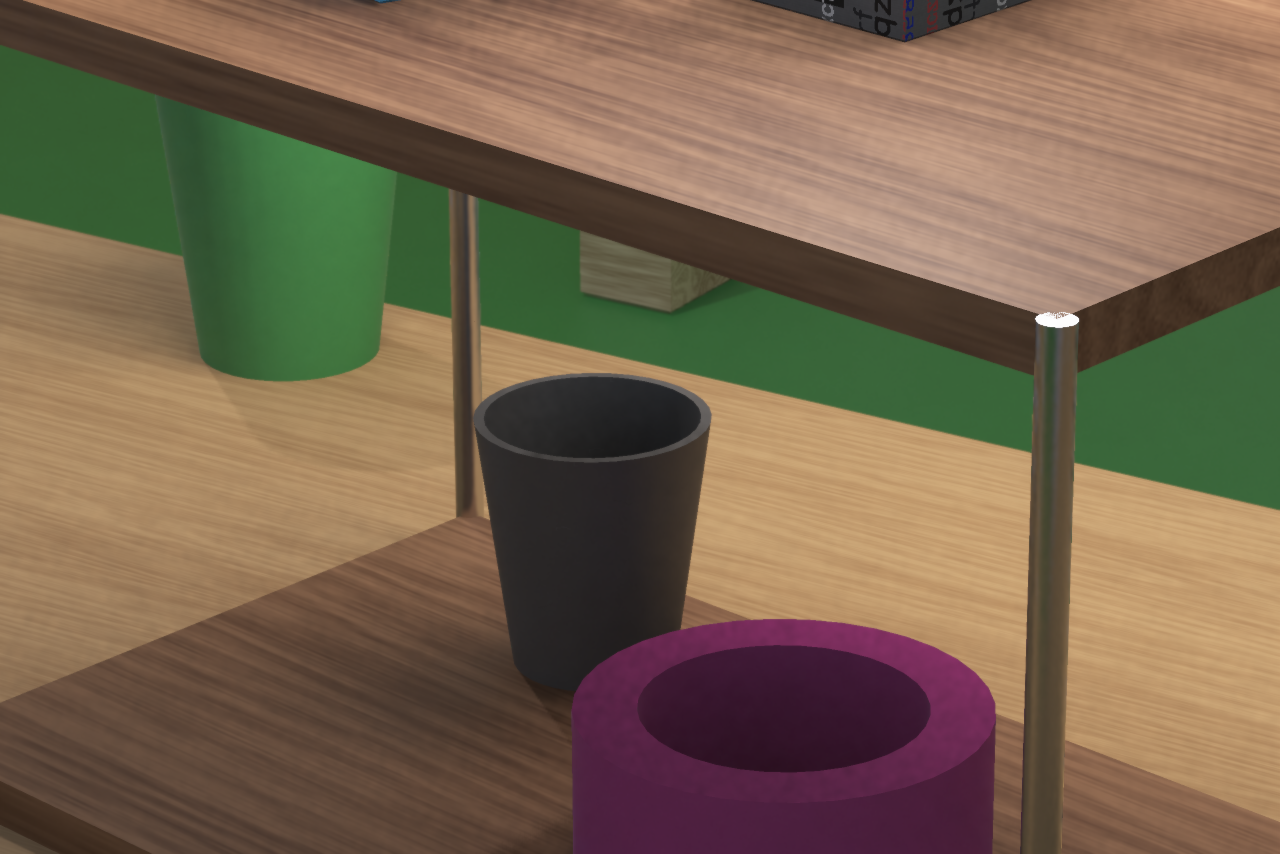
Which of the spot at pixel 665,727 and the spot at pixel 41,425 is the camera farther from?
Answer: spot at pixel 41,425
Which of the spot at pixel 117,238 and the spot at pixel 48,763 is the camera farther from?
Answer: spot at pixel 117,238
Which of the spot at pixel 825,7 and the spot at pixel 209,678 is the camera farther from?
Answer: spot at pixel 209,678
